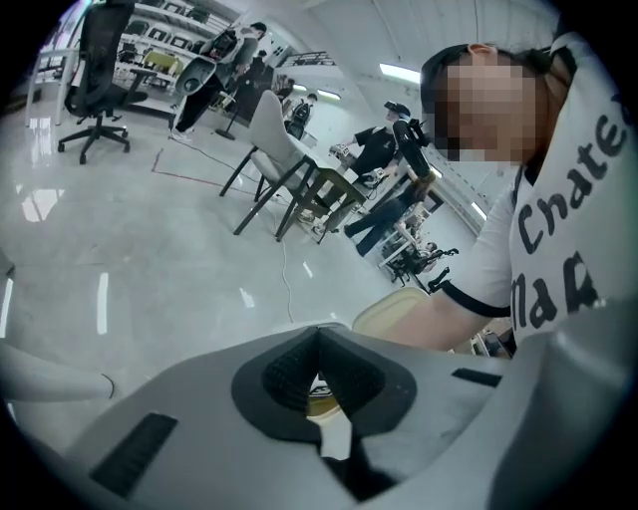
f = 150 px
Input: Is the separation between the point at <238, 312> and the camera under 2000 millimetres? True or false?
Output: true
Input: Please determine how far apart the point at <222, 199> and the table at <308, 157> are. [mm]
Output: 770 millimetres
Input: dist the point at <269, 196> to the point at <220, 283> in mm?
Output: 535 millimetres
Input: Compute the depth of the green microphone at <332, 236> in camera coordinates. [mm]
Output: not in the image
